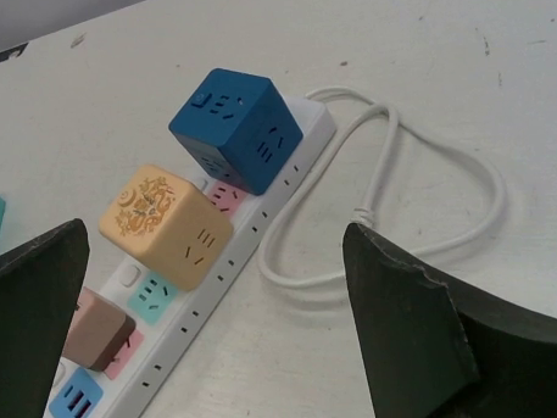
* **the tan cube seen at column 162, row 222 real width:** 3.0 inches
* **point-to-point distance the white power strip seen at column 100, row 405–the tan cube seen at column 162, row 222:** 5.0 inches
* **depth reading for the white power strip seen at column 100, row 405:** 11.8 inches
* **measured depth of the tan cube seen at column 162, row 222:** 11.1 inches
